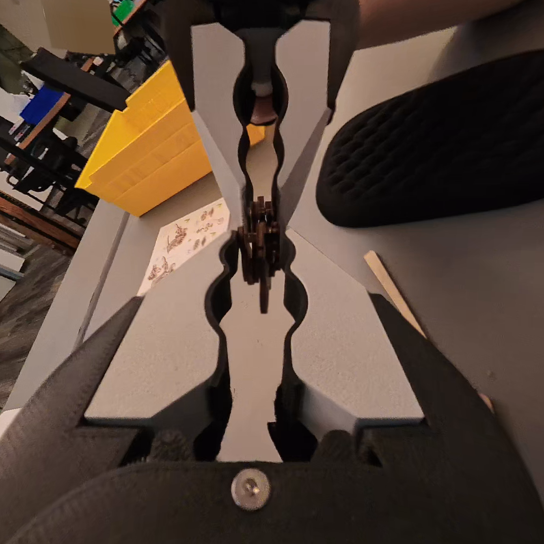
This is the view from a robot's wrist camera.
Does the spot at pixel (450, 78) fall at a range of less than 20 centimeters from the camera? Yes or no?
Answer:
no
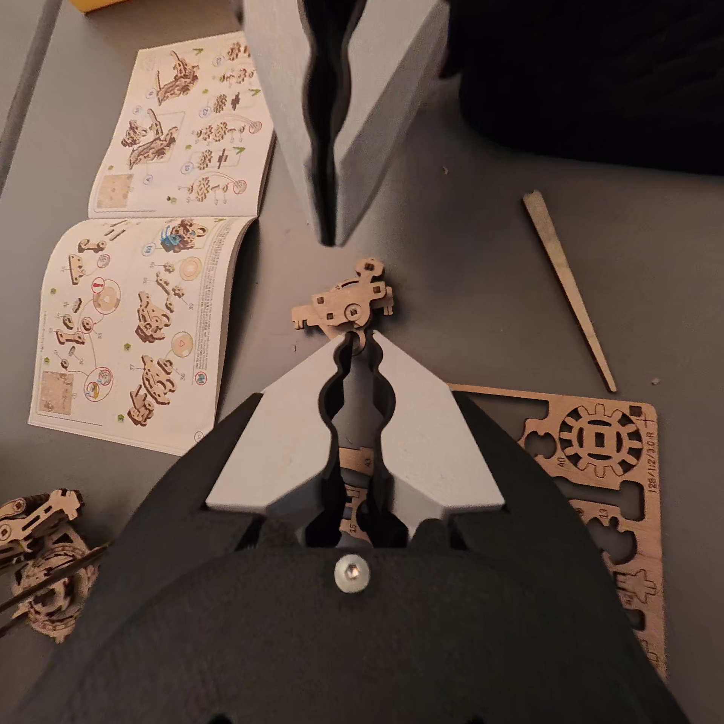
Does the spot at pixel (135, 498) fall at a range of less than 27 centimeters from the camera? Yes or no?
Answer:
yes
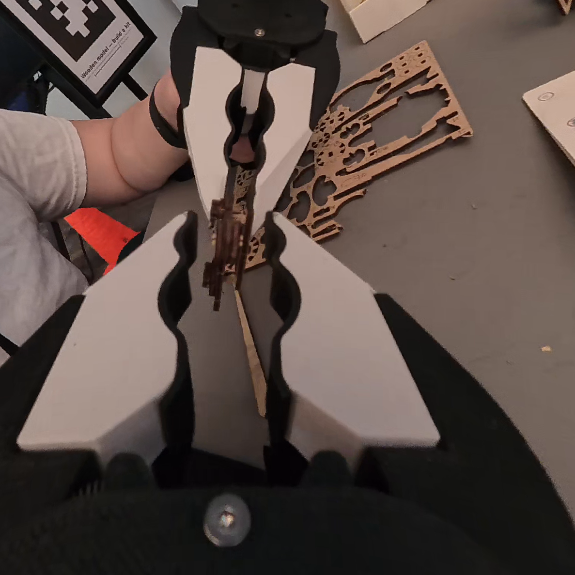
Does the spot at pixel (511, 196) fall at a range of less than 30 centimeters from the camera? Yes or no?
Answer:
yes
